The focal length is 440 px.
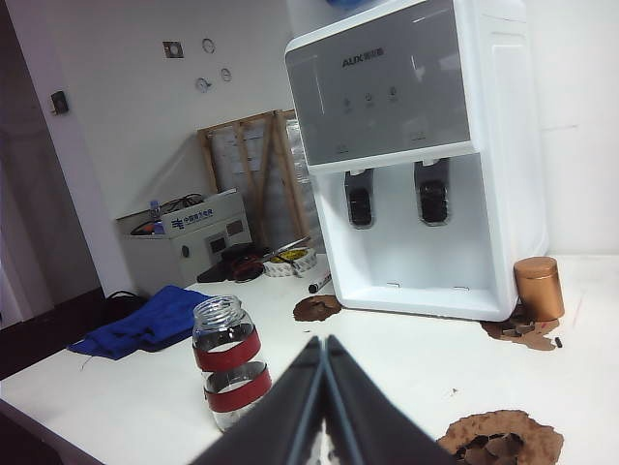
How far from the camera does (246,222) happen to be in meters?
2.539

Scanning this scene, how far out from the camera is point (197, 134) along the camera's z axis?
8.423 feet

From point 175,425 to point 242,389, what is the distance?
0.112 meters

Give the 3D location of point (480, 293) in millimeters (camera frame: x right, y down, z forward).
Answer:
(217, 81, 580)

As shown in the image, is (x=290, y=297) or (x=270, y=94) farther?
(x=270, y=94)

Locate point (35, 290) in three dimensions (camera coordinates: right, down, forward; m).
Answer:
(-2.135, 0.446, 3.375)

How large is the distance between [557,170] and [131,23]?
2306mm

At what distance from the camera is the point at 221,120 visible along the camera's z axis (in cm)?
270.0

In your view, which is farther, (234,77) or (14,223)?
(14,223)

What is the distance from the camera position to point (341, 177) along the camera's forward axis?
0.629 meters

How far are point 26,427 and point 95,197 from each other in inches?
74.26

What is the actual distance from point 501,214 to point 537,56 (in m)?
0.286

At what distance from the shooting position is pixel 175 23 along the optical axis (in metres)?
2.483

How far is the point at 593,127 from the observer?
62.7 centimetres

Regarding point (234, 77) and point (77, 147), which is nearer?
point (77, 147)

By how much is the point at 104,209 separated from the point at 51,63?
2.370ft

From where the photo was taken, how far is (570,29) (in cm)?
60.6

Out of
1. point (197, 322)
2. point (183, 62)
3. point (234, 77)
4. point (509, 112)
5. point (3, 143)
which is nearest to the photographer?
point (197, 322)

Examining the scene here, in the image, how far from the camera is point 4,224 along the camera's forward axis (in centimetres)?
319.3

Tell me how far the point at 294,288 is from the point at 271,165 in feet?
5.289

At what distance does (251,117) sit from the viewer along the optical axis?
2300 millimetres

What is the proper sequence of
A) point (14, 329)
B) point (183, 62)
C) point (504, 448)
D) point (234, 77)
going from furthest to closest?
point (14, 329)
point (234, 77)
point (183, 62)
point (504, 448)

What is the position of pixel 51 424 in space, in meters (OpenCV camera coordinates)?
(-0.322, 0.236, 0.540)
